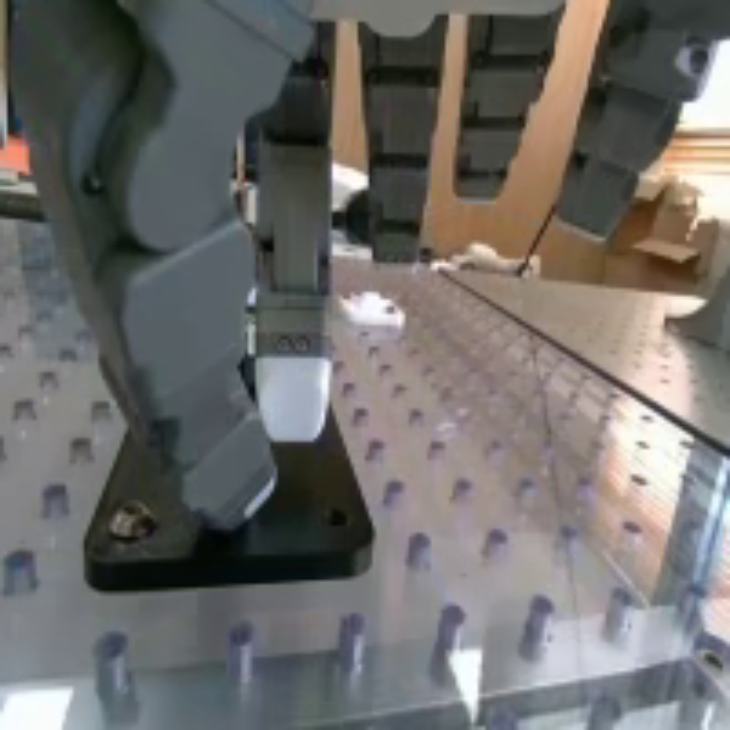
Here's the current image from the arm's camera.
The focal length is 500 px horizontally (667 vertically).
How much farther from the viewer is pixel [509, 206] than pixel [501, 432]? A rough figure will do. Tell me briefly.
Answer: Pixel [509, 206] is 2.73 m farther back.
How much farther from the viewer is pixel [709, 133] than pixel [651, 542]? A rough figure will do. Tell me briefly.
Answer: Pixel [709, 133] is 2.72 m farther back.
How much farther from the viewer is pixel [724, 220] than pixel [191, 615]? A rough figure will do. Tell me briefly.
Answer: Pixel [724, 220] is 2.47 m farther back.
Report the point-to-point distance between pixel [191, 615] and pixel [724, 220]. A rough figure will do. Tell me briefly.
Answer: The distance is about 3.20 m.
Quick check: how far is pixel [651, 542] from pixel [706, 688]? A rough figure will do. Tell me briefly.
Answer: Looks like 0.05 m.
